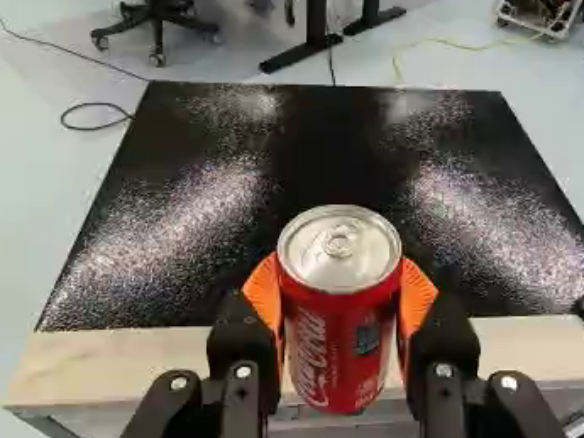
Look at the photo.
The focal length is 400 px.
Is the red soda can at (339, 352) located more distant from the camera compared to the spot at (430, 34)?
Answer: nope
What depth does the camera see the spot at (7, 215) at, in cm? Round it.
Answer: 145
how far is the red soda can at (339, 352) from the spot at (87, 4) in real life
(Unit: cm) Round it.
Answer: 301
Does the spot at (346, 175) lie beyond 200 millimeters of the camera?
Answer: yep
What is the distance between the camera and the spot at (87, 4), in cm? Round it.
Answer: 257
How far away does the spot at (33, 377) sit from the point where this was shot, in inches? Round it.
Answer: 11
